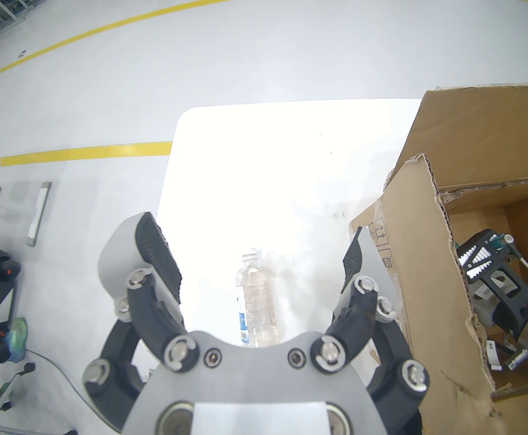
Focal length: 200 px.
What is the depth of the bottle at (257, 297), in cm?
39.3
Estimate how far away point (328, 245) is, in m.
0.384
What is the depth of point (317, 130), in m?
0.441
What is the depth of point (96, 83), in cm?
152.4
